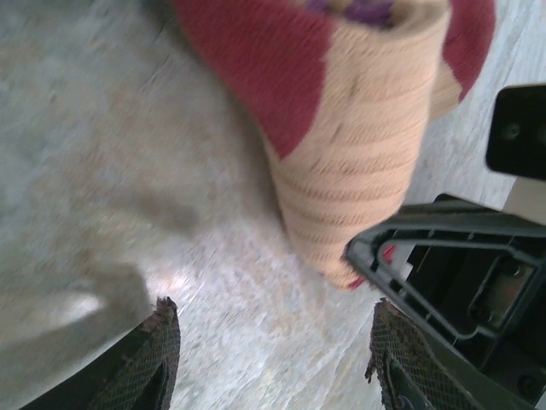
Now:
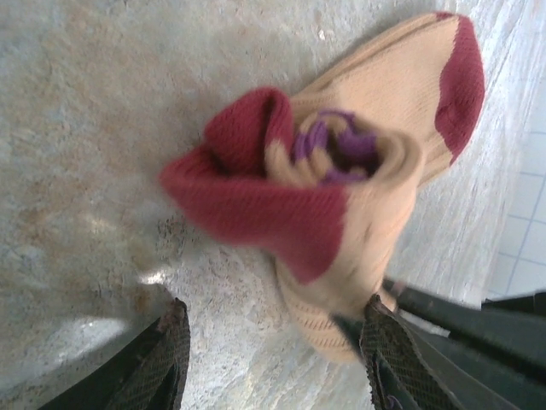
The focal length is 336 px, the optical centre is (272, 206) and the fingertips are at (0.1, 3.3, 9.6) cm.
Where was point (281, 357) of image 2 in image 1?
[290, 362]
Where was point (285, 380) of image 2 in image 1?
[295, 382]
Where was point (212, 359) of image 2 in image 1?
[228, 364]
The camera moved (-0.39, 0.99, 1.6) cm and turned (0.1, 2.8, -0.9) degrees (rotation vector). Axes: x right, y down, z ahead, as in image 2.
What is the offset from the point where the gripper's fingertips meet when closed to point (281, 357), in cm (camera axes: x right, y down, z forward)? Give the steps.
Same point in image 1: (290, 362)
Lens distortion: small, but there's too little parallax to triangulate reliably
Estimated depth ≈ 14.3 cm
Right of the camera = (x - centre x) * depth / focal length = (281 - 272) * 14.3 / 336 = 0.4 cm
Down from the camera = (y - centre y) * depth / focal length = (357 - 206) * 14.3 / 336 = 6.4 cm
From the fingertips = (right, down, depth) - fingertips = (0.4, 6.4, 14.3) - (0.1, 3.3, 9.6) = (0.3, 3.1, 4.7) cm
Between the fingers? no
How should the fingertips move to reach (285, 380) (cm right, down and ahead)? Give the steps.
Same point in image 1: (295, 382)
Lens distortion: small
With the camera's turn undone = (295, 382) rotated by (-0.1, -2.8, 0.9) degrees = (276, 383)
Disparity in x = 276 - 285 = -9 px, too small to triangulate
Estimated depth ≈ 14.9 cm
Right of the camera = (x - centre x) * depth / focal length = (285 - 272) * 14.9 / 336 = 0.6 cm
Down from the camera = (y - centre y) * depth / focal length = (380 - 206) * 14.9 / 336 = 7.7 cm
From the fingertips = (right, down, depth) - fingertips = (0.6, 7.7, 14.9) - (0.1, 3.3, 9.6) = (0.5, 4.4, 5.3) cm
Between the fingers? no
